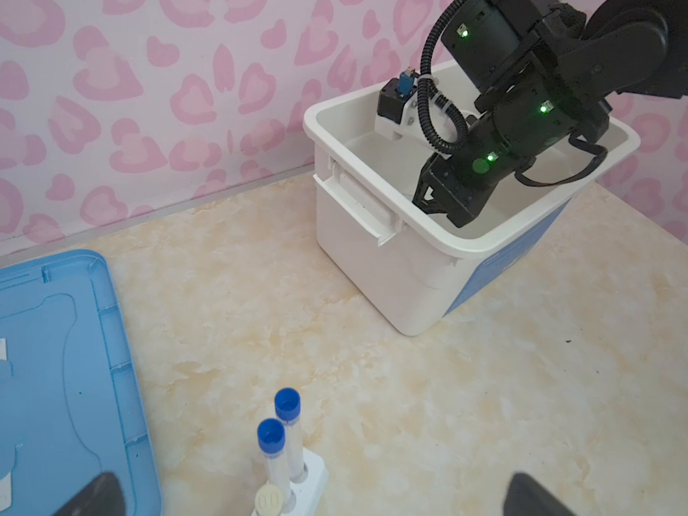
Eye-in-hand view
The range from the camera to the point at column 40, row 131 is 41.6 cm.
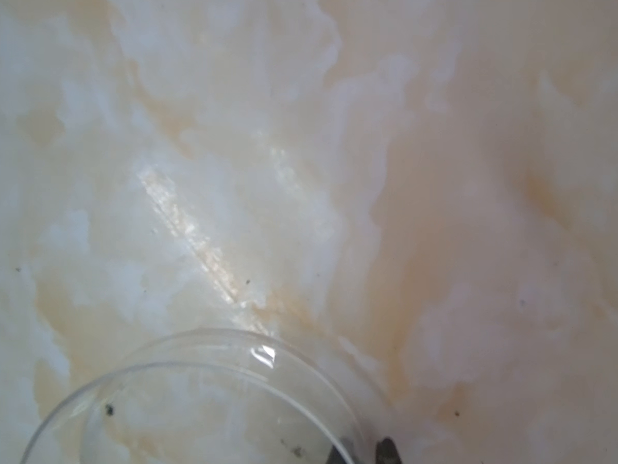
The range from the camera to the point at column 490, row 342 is 8.6 cm.
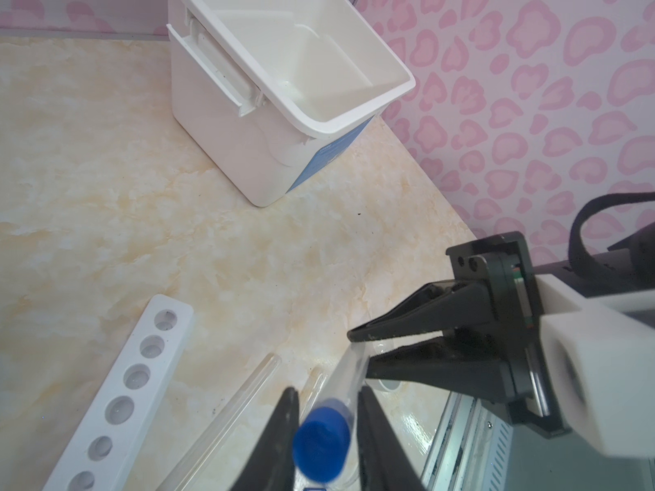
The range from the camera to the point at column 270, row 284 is 35.7 cm.
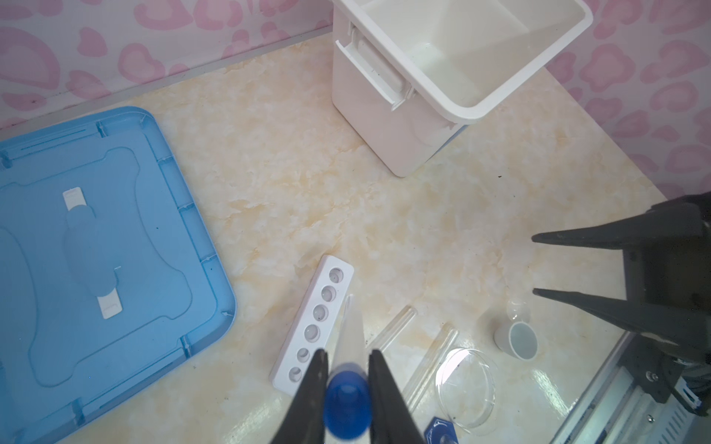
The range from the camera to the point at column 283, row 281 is 33.2 cm.
